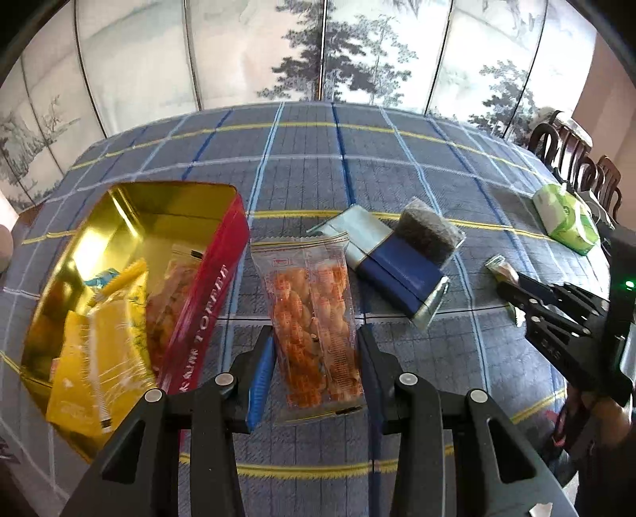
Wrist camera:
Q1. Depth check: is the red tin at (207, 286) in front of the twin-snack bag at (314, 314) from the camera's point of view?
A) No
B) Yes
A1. A

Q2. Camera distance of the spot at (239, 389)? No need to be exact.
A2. 3 in.

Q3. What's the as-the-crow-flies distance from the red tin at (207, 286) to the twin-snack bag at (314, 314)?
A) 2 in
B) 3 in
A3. B

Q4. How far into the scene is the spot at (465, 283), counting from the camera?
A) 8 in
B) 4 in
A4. A

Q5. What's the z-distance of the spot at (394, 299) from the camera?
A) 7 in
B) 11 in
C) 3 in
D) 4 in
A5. A

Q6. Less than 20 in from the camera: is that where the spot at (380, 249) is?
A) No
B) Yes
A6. B

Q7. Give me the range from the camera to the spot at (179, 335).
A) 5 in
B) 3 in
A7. A

